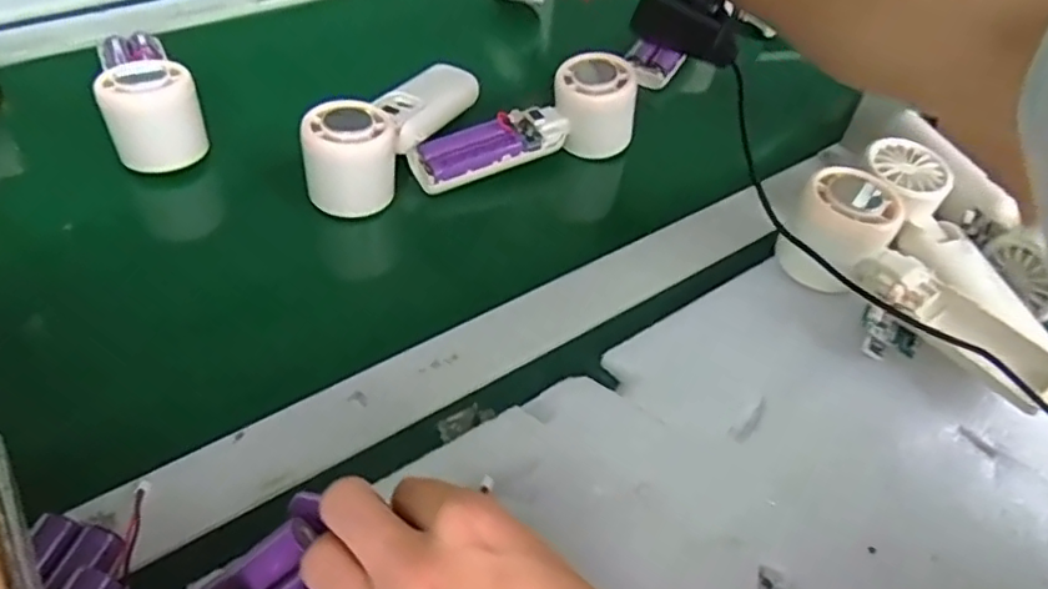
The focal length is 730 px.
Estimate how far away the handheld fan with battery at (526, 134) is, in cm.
50.9
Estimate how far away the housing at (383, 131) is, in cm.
50.4
